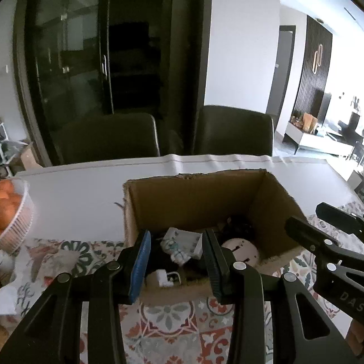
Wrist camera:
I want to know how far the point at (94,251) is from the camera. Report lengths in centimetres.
The point at (94,251) sits about 29.0 centimetres away.

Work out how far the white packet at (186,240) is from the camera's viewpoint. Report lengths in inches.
Close to 11.2 inches.

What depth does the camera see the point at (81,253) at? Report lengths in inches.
11.1 inches, roughly.

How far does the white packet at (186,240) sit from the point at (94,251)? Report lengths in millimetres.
Somewhere around 185 millimetres.

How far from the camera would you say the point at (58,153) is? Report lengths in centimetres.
Depth: 138.8 centimetres.

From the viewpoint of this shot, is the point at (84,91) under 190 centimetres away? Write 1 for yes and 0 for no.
1

